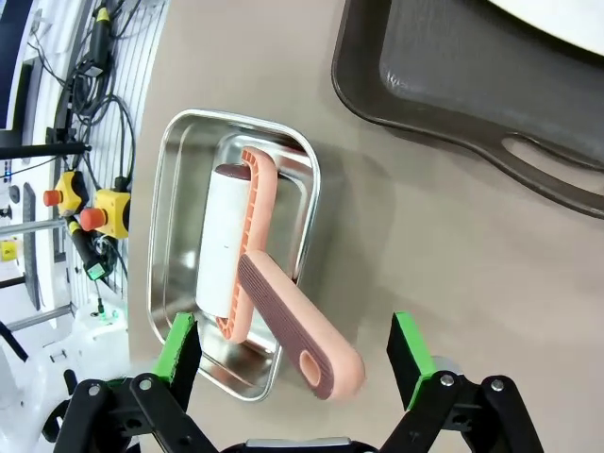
Q: how far is point <506, 345> from point <53, 85> in real life
Report lengths in inches.
A: 41.0 inches
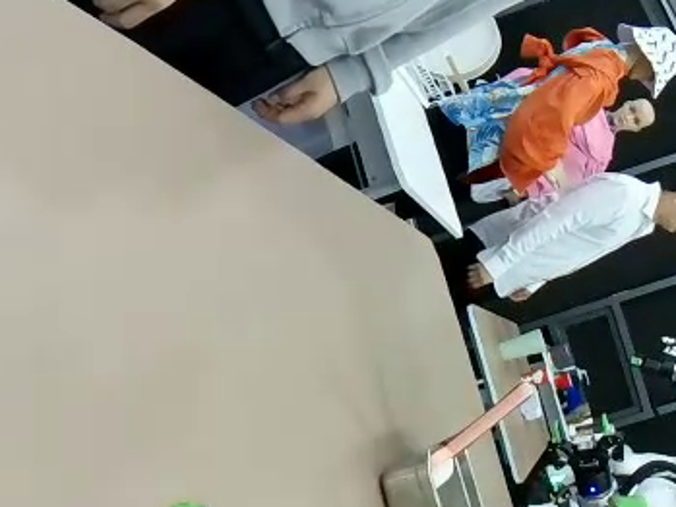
Q: how far is point <483, 314> from point <148, 76> in real life
Report lengths in inches.
A: 78.6 inches
